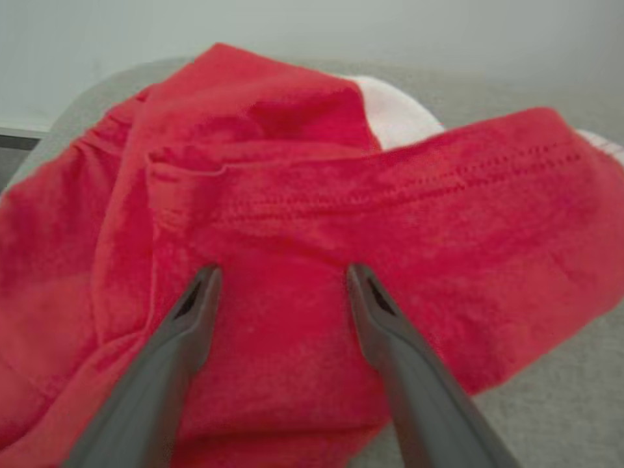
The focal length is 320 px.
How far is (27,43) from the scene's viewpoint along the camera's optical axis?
0.47 meters

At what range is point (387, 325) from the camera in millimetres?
86

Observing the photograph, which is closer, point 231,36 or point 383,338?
point 383,338

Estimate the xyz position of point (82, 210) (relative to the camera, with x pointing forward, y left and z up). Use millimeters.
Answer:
(130, 101, 10)

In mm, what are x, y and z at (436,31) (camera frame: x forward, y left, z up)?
(331, -126, 206)

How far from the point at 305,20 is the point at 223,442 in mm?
394

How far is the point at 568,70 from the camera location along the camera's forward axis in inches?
13.20

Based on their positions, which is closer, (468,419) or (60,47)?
(468,419)

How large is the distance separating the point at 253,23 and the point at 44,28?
36.9 cm

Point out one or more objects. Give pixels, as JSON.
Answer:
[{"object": "stitched hem", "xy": [414, 189]}, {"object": "crumpled red garment", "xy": [277, 182]}]

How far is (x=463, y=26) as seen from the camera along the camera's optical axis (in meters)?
0.32

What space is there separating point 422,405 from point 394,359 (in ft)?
0.04

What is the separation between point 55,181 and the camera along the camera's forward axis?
0.430ft

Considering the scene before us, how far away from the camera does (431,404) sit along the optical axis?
69 mm

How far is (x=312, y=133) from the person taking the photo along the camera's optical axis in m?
0.15

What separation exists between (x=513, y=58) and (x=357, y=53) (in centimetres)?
15.8

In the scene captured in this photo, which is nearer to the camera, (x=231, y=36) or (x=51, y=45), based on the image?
(x=231, y=36)

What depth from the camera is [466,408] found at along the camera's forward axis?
6.5 centimetres
